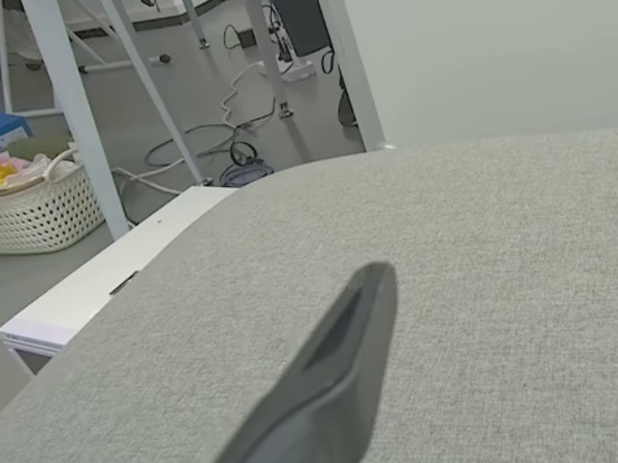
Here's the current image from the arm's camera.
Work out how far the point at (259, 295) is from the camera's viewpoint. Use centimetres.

37.4 centimetres.

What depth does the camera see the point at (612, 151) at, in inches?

14.9 inches.

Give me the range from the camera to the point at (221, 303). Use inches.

15.1 inches.

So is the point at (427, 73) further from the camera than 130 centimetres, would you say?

No.

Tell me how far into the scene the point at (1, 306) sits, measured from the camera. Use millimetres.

1413 millimetres.

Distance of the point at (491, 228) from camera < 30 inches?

Yes.

